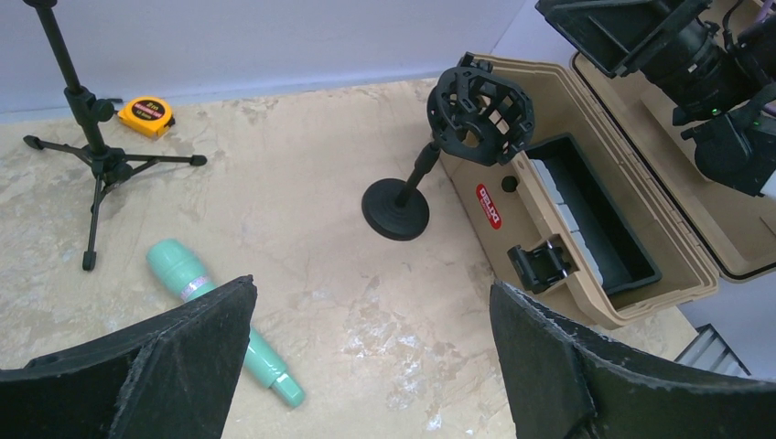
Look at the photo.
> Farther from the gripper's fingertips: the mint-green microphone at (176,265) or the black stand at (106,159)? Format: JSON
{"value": "black stand"}
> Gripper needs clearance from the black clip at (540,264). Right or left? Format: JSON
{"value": "left"}
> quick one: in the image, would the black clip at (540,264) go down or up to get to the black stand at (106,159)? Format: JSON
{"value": "up"}
